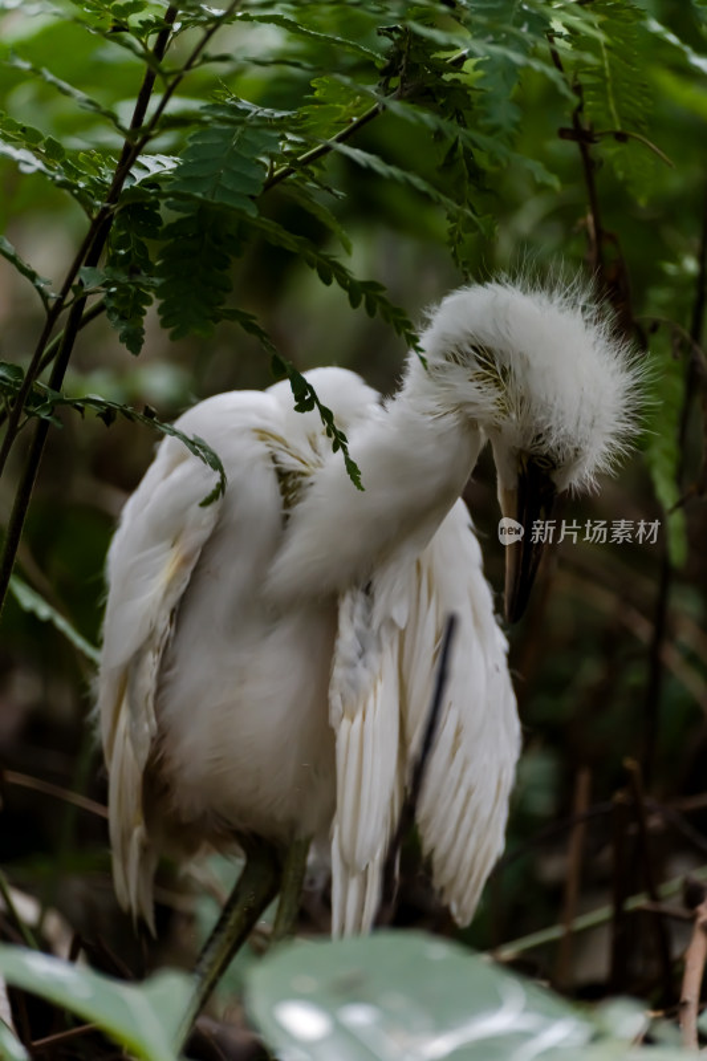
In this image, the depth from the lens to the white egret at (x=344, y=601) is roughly 77 cm.
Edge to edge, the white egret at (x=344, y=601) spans 18 cm.
